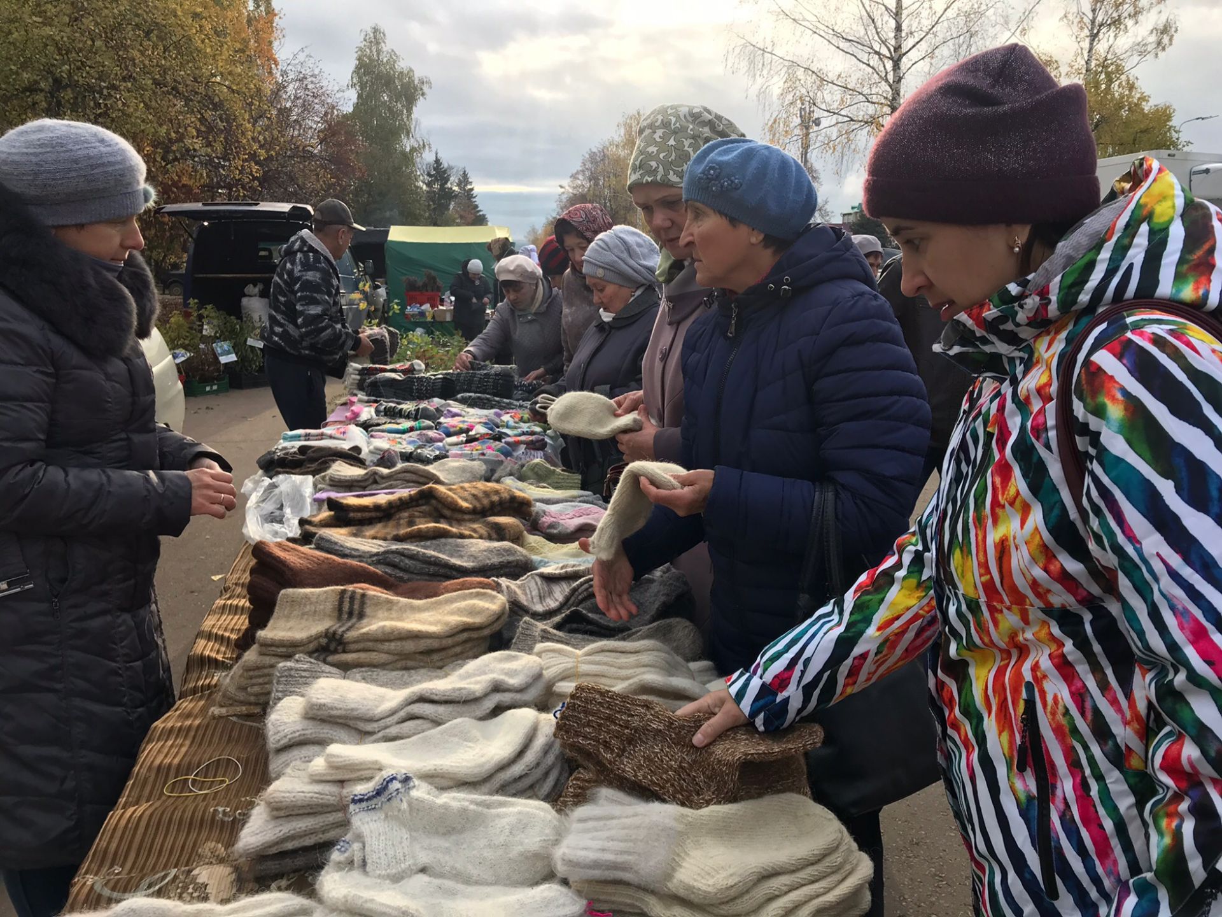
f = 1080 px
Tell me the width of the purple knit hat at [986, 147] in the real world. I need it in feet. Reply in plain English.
The purple knit hat at [986, 147] is roughly 0.8 feet across.
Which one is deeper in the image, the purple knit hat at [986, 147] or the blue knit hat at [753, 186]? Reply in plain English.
When the blue knit hat at [753, 186] and the purple knit hat at [986, 147] are compared by camera distance, the farther is the blue knit hat.
